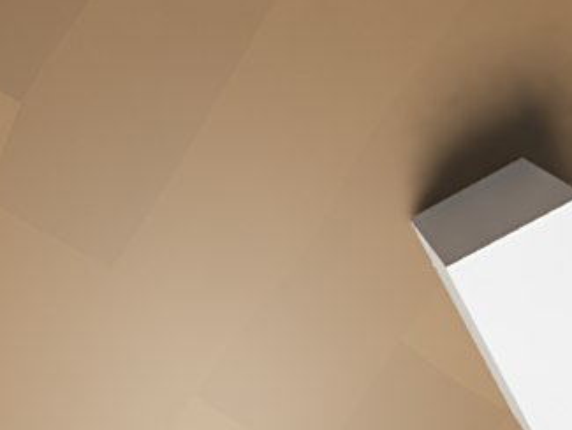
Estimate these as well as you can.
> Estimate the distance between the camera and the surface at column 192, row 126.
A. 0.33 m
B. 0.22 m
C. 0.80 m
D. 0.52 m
B. 0.22 m
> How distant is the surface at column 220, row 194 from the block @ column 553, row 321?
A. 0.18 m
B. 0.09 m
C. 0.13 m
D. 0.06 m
B. 0.09 m
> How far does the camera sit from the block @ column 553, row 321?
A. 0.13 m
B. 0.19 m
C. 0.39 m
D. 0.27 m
B. 0.19 m
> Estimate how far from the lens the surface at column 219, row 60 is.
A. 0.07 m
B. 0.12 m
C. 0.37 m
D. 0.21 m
D. 0.21 m
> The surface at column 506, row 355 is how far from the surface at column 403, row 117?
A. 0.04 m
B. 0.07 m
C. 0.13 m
B. 0.07 m
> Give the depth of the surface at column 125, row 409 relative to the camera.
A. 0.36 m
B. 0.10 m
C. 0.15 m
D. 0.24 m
D. 0.24 m
